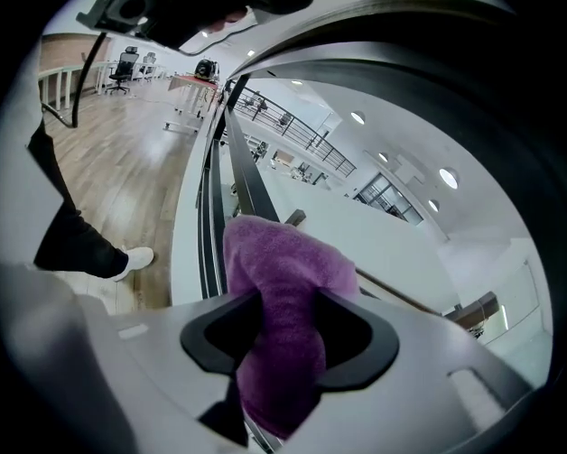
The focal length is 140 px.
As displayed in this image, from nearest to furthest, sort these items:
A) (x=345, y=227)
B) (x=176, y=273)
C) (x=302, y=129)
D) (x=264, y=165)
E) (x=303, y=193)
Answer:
(x=176, y=273) → (x=345, y=227) → (x=303, y=193) → (x=302, y=129) → (x=264, y=165)

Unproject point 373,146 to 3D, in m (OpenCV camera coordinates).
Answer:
(4.839, -4.336, 5.839)

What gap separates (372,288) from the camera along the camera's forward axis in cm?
120.4

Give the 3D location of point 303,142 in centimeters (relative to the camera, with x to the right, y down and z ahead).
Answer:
(86.0, -365.4, 522.0)

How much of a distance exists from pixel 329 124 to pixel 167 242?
7382mm

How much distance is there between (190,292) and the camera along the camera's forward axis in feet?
1.801

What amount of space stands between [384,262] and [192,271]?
159.4 cm

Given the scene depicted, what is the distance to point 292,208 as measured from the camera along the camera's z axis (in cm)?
227.8

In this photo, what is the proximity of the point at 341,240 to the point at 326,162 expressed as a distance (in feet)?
19.687

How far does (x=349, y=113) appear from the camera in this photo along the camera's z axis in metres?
4.174

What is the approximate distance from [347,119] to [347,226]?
5.689 meters

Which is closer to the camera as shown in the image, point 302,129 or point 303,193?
point 303,193

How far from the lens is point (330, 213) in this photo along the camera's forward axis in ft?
5.643

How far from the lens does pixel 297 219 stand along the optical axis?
2.035 meters

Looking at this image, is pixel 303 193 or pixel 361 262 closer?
pixel 361 262

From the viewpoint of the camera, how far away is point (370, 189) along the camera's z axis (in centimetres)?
664.1

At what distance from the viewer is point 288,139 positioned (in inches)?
191.92
